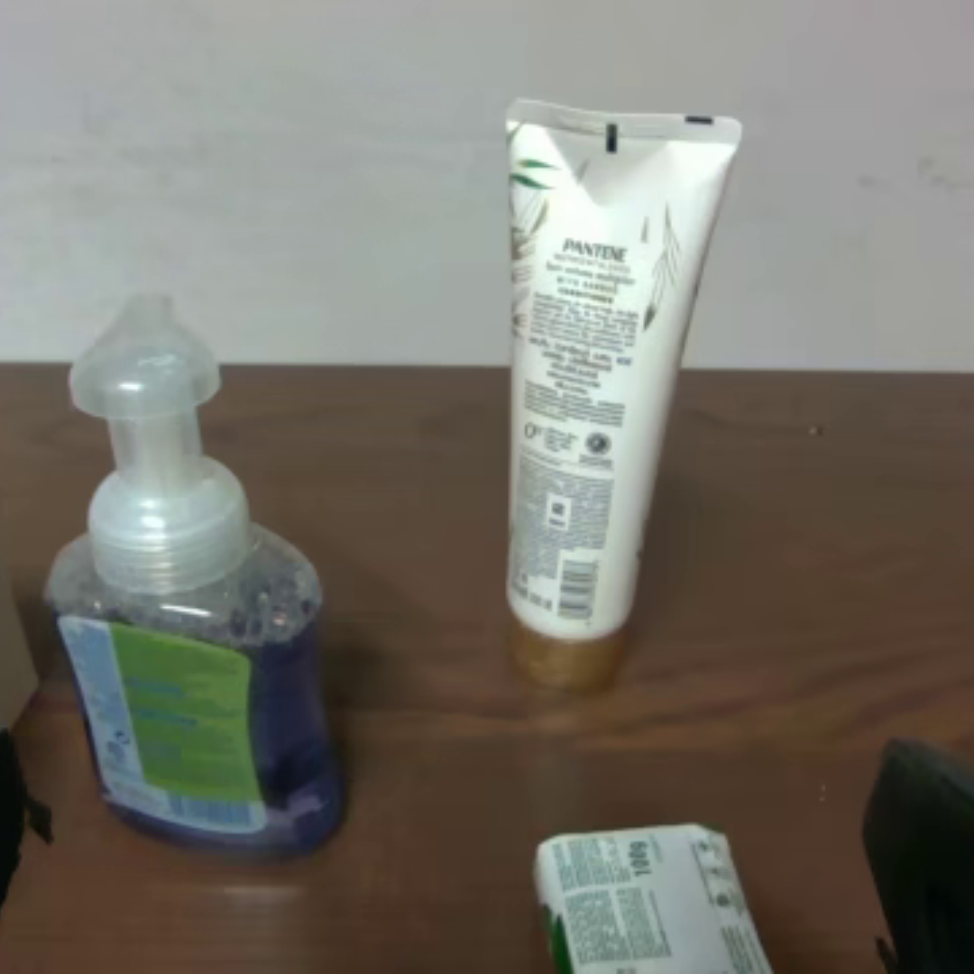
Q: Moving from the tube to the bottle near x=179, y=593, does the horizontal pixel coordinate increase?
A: No
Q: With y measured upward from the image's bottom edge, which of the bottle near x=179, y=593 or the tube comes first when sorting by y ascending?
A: The bottle
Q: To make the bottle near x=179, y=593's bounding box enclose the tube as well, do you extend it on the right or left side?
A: Right
